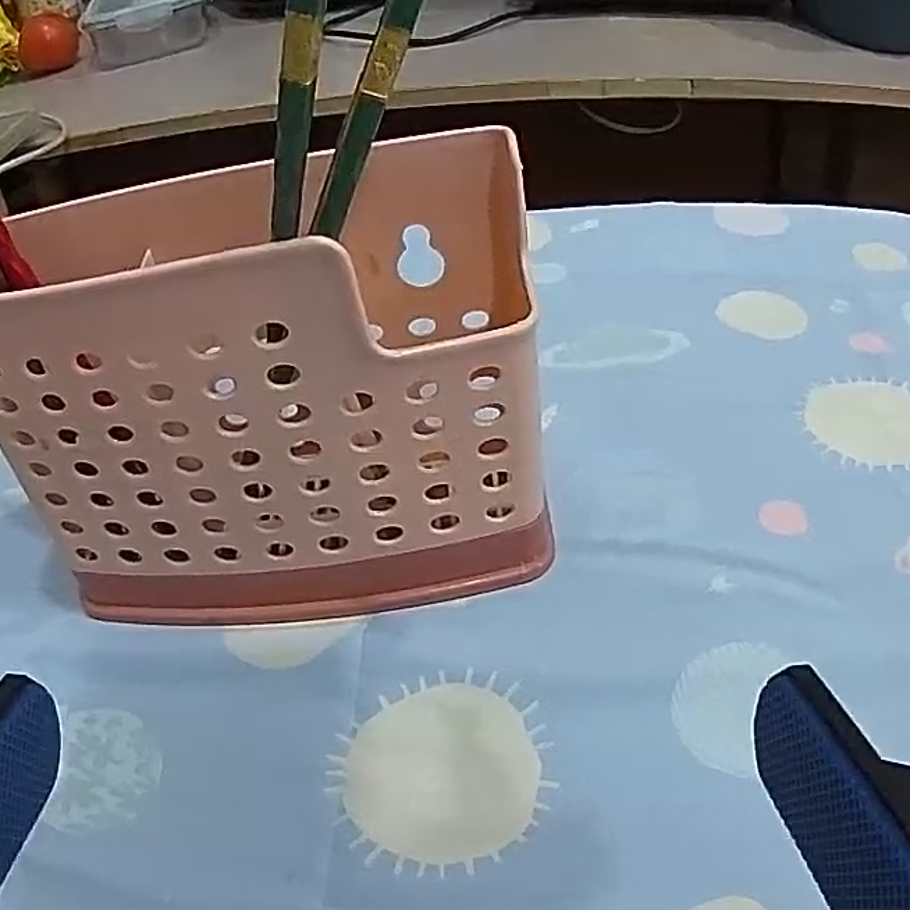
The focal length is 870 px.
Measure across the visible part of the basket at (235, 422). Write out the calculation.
True size: about 16.0 cm
Edge pixels: (210, 173), (283, 619)
Size in the image = sqrt((283 - 210)^2 + (619 - 173)^2) = 452 px
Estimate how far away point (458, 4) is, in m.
0.853
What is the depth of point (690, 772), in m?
0.240
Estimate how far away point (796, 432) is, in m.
0.344
